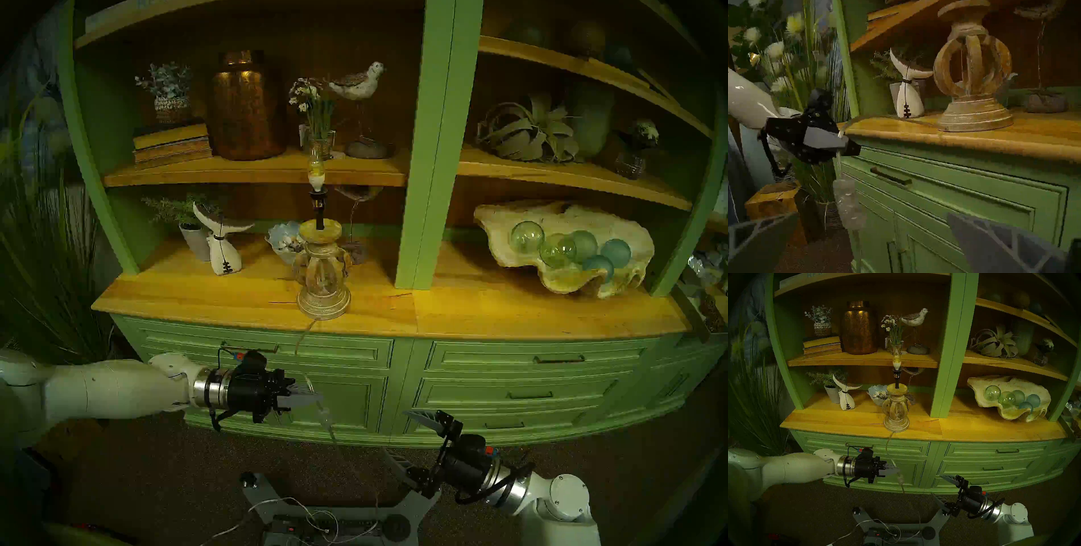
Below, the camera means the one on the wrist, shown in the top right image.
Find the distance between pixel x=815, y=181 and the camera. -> 56.0 inches.
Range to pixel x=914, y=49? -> 30.6 inches.
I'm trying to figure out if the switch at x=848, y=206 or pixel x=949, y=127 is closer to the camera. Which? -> The switch at x=848, y=206.
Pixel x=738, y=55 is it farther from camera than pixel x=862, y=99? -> Yes.
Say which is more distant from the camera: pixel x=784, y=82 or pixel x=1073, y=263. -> Pixel x=784, y=82.
